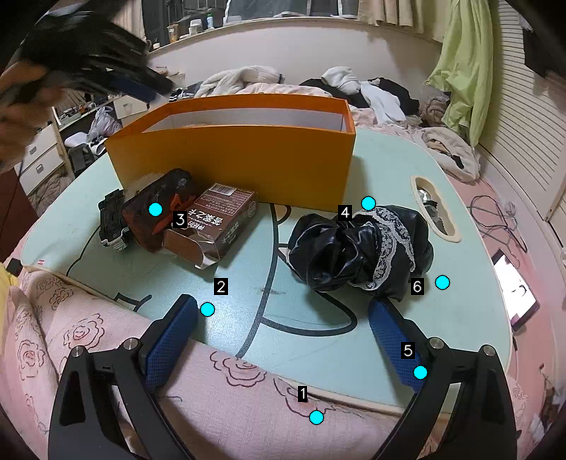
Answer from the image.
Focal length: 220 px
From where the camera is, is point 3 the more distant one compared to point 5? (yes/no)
Yes.
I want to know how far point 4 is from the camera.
17.8 cm.
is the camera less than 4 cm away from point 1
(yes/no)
No.
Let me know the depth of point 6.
12.1 cm.
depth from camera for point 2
11.4 cm.
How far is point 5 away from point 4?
14.9 cm.
